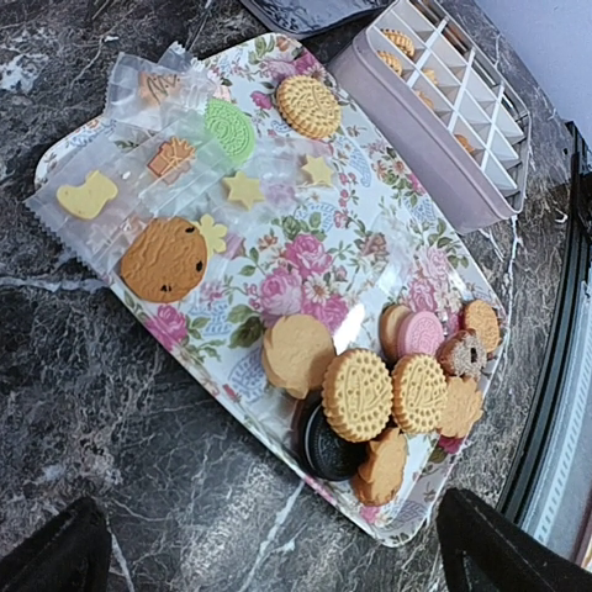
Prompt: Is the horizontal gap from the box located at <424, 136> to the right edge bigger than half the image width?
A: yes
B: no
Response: B: no

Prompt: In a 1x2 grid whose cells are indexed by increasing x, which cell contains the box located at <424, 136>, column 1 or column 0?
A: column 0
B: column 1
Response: B: column 1

